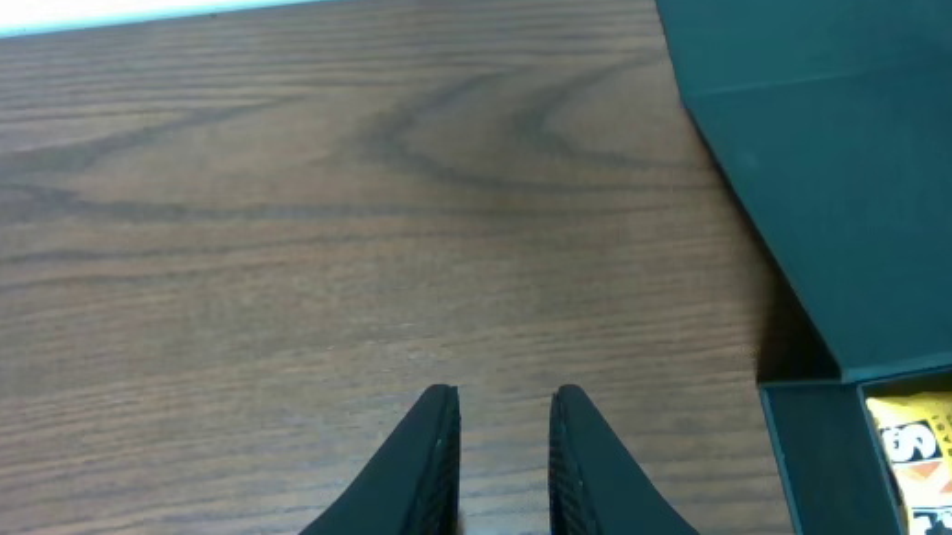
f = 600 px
Question: Can you tell how far the yellow snack packet at pixel column 943, row 431 is from the camera? (Unit: metres)
Answer: 0.244m

Question: How far is the yellow snack packet at pixel column 943, row 431 displaced sideways from the gripper fingers? (Unit: metres)
Answer: Right by 0.184m

